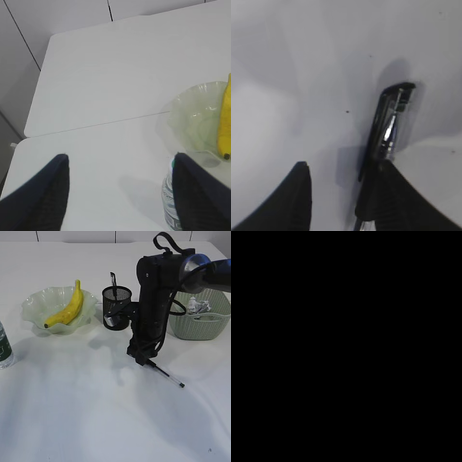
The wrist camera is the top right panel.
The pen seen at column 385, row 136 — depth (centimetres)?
Its depth is about 13.2 centimetres.
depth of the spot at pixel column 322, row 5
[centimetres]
The camera is 12.2 centimetres from the spot at pixel column 322, row 5.
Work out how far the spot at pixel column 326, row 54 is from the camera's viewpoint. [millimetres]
Around 128 millimetres.
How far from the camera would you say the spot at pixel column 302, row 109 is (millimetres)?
Approximately 136 millimetres.
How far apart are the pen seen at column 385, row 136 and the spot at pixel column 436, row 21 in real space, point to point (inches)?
The distance is about 2.1 inches.
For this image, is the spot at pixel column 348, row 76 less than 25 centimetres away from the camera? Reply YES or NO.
YES
